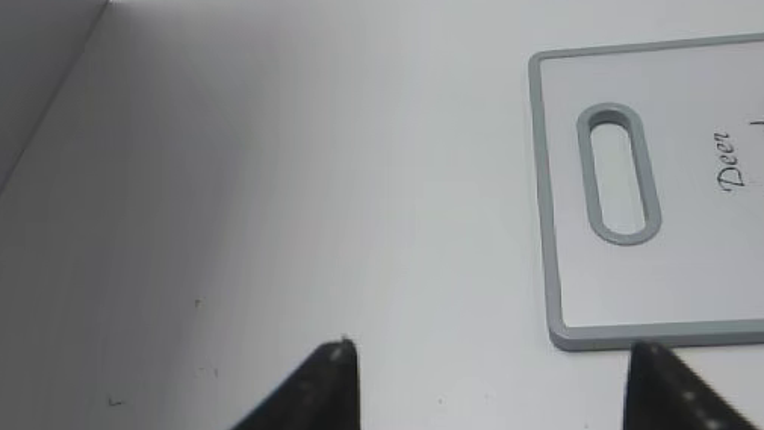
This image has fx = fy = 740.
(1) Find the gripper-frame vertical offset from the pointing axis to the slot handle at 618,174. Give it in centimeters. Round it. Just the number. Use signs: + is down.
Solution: 7
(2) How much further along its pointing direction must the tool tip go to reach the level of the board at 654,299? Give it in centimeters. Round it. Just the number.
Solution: 24
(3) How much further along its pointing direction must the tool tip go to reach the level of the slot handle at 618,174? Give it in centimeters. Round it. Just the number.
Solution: 32
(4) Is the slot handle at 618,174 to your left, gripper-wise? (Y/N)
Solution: N
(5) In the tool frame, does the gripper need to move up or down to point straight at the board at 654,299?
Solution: down
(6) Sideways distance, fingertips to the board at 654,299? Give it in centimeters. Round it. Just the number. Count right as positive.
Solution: 9
